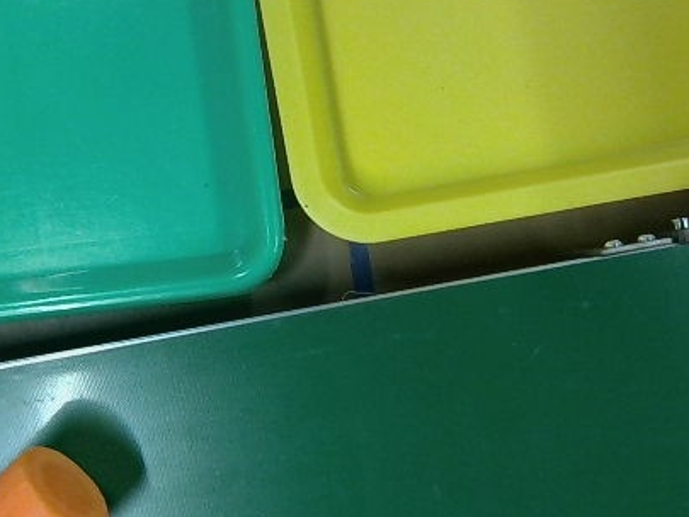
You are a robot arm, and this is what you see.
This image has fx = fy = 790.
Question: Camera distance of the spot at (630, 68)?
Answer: Close to 39.5 centimeters.

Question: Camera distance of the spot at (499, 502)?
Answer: Close to 33.6 centimeters.

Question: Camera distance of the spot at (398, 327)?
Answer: Close to 33.7 centimeters.

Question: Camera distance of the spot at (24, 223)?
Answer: Close to 40.4 centimeters.

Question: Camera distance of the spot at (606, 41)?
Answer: Close to 39.5 centimeters.

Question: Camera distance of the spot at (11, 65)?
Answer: Close to 40.3 centimeters.

